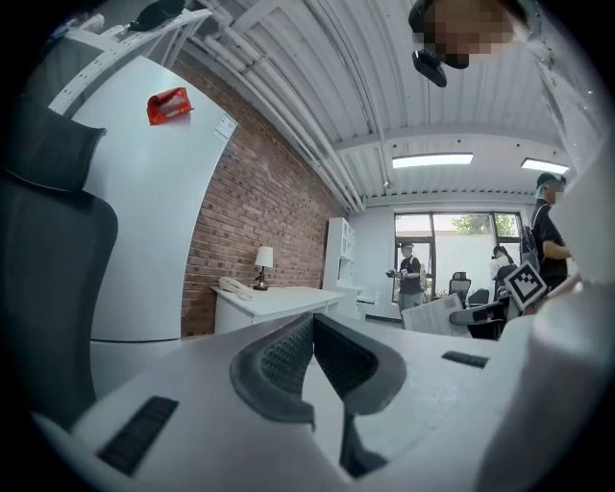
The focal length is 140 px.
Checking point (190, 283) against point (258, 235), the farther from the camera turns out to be point (258, 235).
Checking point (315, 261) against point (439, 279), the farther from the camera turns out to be point (439, 279).
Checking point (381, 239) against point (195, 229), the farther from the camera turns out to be point (381, 239).
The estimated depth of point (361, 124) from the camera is 1.6 metres.
